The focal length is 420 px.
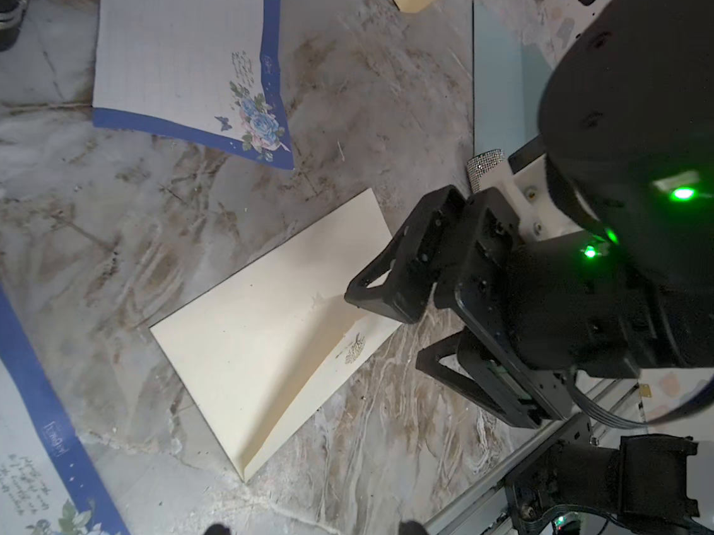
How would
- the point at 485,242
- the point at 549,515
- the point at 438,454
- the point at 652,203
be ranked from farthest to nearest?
the point at 549,515, the point at 438,454, the point at 485,242, the point at 652,203

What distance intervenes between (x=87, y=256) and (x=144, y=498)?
5.11 inches

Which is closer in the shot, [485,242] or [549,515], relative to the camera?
[485,242]

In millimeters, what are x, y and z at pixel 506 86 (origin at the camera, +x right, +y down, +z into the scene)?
(186, -212, 580)

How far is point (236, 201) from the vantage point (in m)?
0.290

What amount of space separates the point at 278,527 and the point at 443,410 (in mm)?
190

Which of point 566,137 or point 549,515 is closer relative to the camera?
point 566,137

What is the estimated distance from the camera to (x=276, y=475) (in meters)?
0.273

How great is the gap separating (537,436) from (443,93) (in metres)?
0.376

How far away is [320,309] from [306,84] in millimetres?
172

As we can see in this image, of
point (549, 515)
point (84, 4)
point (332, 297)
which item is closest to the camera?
point (84, 4)

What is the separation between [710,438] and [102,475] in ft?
2.637

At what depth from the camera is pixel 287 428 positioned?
0.931ft

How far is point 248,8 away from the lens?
0.324 meters

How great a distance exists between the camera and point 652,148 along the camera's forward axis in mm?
98

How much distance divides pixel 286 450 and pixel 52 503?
0.454ft

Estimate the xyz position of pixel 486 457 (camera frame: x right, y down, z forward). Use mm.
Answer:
(129, 182, 430)

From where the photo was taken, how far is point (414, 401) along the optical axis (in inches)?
14.68

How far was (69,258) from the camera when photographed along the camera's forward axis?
0.215m

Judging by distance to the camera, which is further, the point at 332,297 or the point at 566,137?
the point at 332,297

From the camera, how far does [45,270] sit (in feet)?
0.678

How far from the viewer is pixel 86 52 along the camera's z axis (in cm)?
24.1

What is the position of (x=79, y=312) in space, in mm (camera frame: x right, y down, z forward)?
(-149, 23, 213)
